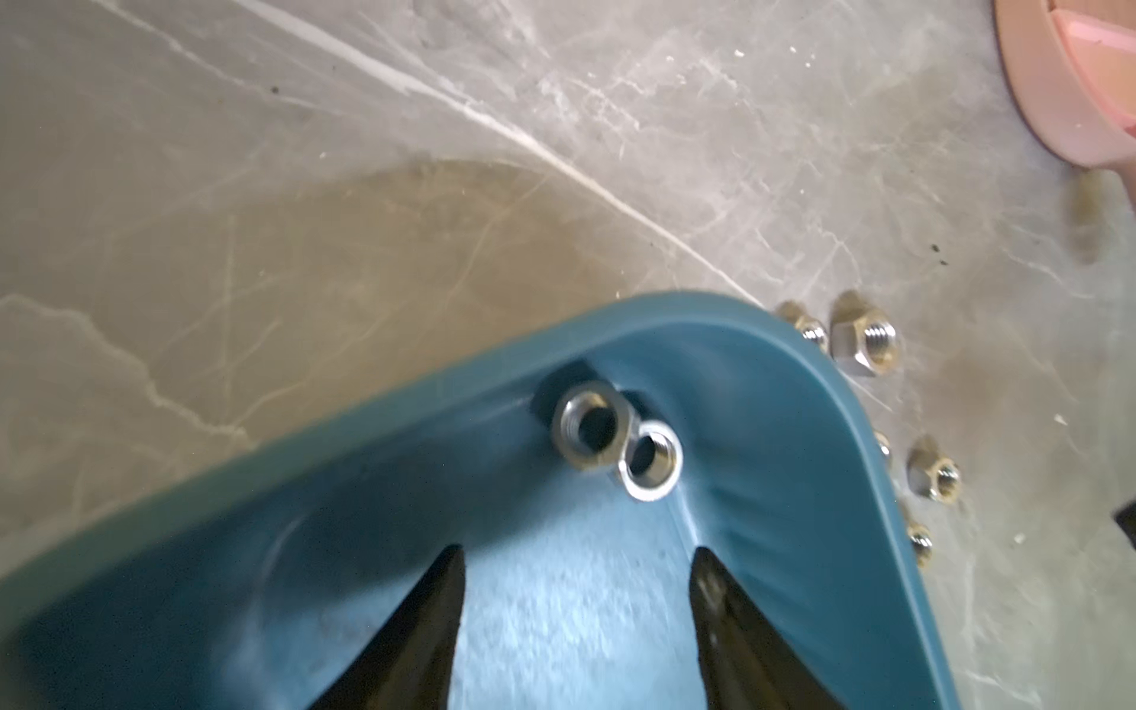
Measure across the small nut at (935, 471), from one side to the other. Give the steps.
Real size ≈ 1.8 cm
Edges: (927, 496), (941, 454)
Apparent size = sqrt((941 - 927)^2 + (496 - 454)^2) = 44 px
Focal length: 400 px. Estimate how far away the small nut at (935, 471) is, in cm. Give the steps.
Depth = focal length * real size / apparent size = 400 * 1.8 / 44 = 16.4 cm
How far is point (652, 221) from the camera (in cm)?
14.5
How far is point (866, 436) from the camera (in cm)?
8.2
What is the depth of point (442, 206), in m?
0.124
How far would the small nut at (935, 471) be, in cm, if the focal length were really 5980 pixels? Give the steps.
Depth = focal length * real size / apparent size = 5980 * 1.8 / 44 = 244.6 cm
